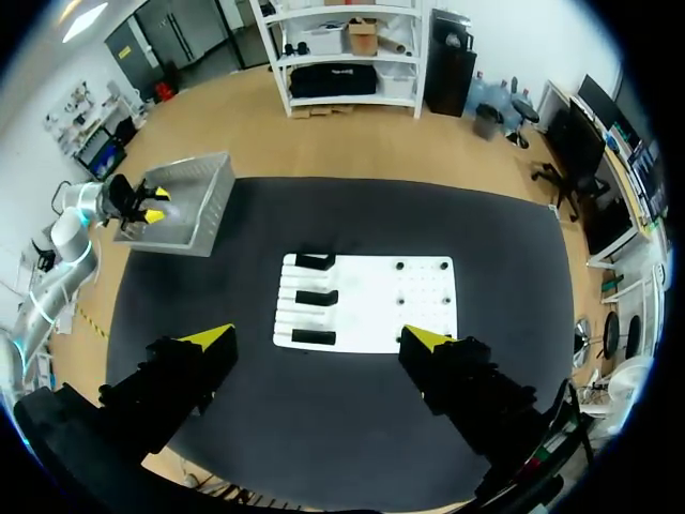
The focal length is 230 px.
Query: Quick one: depth of the grey box at <211, 210>? Roughly is fine. Don't use digits.
Result: four hundred fifteen millimetres
Query: Quick one: depth of the white board at <396, 305>? Roughly is fine. Don't use digits.
Result: three hundred forty millimetres
Query: Quick one: depth of the spot at pixel <156, 183>? Roughly is fine. Don't use digits.
Result: five hundred twenty millimetres
Query: Quick one: depth of the spot at pixel <303, 110>? Roughly is fine. Don't use digits.
Result: one thousand seven hundred sixty-five millimetres
Query: Quick one: depth of the spot at pixel <491, 348>? Roughly is fine. Don't use digits.
Result: two hundred eighty-seven millimetres
